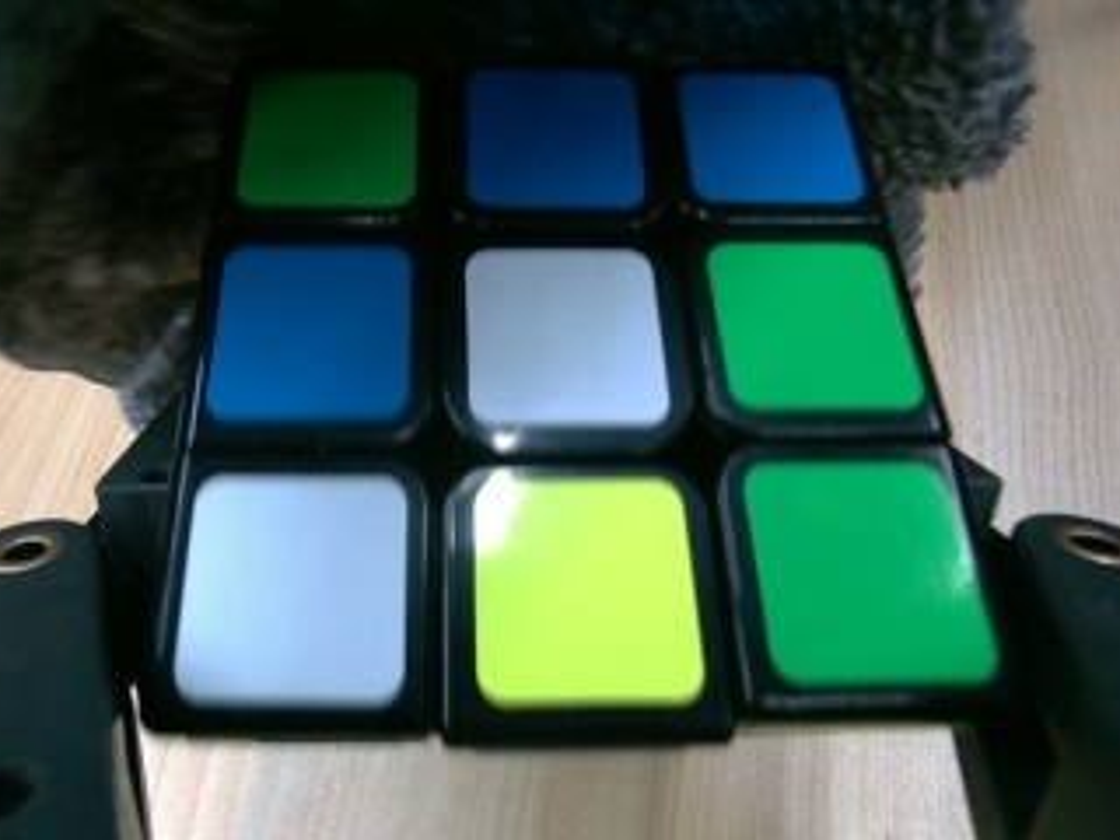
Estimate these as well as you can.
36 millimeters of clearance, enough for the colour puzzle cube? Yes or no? no
